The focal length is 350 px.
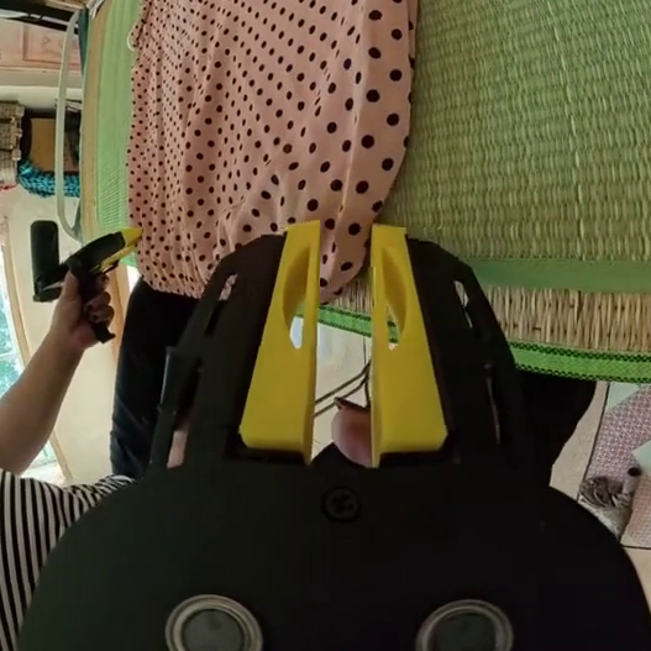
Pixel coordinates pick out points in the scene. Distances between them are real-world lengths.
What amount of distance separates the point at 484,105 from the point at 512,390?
11.1 cm

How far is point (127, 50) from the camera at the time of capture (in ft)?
1.29

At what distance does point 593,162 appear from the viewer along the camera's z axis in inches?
3.54

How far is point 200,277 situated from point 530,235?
0.779 feet

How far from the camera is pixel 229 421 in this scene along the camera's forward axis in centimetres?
6.8

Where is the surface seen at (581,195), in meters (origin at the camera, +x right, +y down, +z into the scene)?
(0.092, -0.041, 0.097)

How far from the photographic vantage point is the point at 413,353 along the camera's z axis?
0.08 metres

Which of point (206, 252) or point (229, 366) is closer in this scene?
point (229, 366)

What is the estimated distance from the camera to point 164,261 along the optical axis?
0.32 meters

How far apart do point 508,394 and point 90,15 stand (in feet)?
3.98

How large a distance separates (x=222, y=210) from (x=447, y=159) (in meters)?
0.17

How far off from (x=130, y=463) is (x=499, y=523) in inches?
17.96

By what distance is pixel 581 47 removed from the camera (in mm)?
76

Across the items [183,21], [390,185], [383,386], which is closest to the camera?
[383,386]

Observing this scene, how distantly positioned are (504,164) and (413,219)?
49 millimetres

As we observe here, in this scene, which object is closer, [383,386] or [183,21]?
[383,386]

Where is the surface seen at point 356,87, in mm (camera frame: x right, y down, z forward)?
(14, -105, 129)

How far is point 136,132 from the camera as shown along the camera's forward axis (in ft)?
1.13

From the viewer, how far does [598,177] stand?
0.296 feet

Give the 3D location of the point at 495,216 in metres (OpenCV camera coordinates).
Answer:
(0.068, -0.040, 0.122)

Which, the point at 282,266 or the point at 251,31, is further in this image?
the point at 251,31

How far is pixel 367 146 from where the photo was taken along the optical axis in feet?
0.45

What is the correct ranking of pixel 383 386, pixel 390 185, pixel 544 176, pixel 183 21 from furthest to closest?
pixel 183 21, pixel 390 185, pixel 544 176, pixel 383 386
